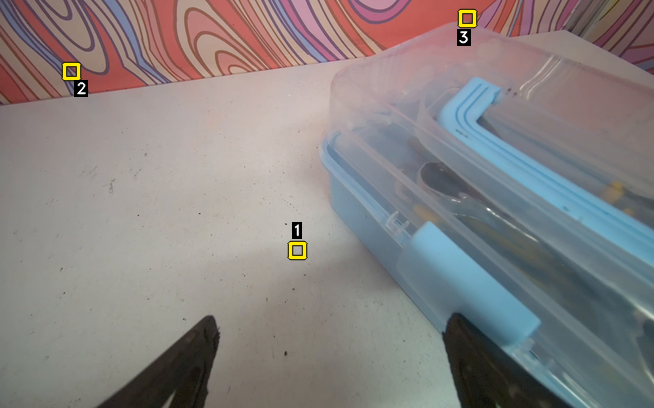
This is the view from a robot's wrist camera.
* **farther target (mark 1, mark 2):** mark 2
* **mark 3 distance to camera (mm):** 447
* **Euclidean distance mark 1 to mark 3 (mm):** 534
